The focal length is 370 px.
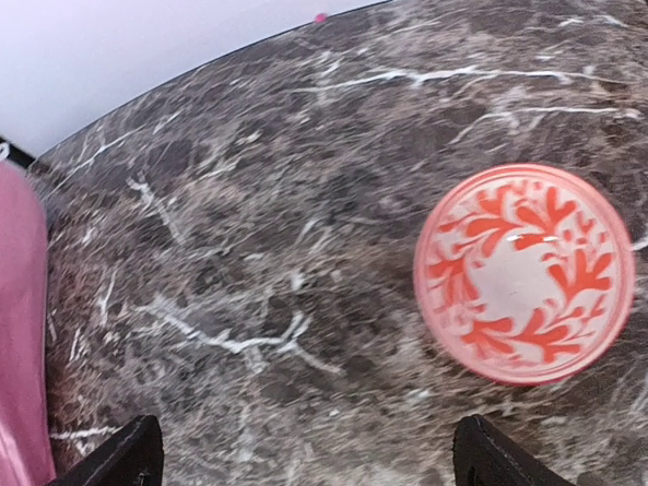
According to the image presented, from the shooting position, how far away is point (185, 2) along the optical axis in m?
0.398

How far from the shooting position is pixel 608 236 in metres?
0.157

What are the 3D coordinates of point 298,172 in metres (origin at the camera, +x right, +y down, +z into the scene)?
(-0.021, -0.061, 0.318)

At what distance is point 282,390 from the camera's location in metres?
0.248

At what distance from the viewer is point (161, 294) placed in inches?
12.90

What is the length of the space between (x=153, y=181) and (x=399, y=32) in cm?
31.9

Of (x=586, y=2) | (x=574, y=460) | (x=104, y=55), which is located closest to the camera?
(x=574, y=460)

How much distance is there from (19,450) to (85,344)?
147 mm

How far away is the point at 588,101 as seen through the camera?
23.7 cm

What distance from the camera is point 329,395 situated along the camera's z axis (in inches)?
9.24

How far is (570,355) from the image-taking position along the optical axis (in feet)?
0.485

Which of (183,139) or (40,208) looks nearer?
(183,139)

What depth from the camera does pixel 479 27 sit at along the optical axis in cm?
30.6

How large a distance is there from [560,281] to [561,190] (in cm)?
5.3

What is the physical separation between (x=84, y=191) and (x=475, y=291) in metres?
0.524

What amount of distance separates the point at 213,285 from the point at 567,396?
27.7cm

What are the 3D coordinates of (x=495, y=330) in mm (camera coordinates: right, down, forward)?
(98, 49, 194)

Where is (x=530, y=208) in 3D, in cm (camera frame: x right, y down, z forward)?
(12.1, -2.1, 19.6)

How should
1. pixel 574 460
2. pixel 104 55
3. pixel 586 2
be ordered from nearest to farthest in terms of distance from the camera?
pixel 574 460, pixel 586 2, pixel 104 55

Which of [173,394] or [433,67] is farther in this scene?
[433,67]

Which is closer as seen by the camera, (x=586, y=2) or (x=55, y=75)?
(x=586, y=2)

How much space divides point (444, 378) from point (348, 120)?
0.226 metres

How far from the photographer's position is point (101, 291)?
1.209 ft
